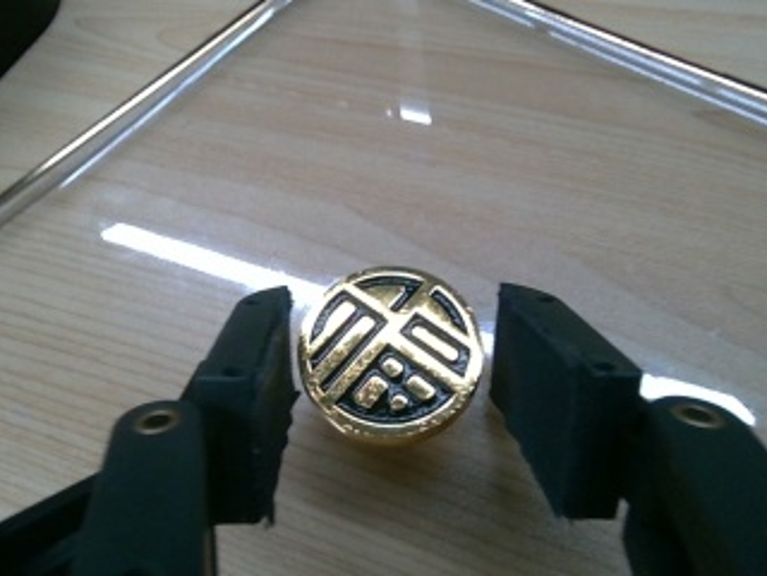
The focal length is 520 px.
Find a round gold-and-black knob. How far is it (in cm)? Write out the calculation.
Pixel: (389, 354)
Opposite edges: (302, 369), (477, 340)
Size in the image = sqrt((477 - 302)**2 + (369 - 340)**2) = 177 px
Real size ~ 2.8 cm
Depth = focal length * real size / size in the image = 520 * 2.8 / 177 = 8.2 cm
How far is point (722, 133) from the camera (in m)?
0.142
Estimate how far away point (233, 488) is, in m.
0.070
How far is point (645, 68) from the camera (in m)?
0.156
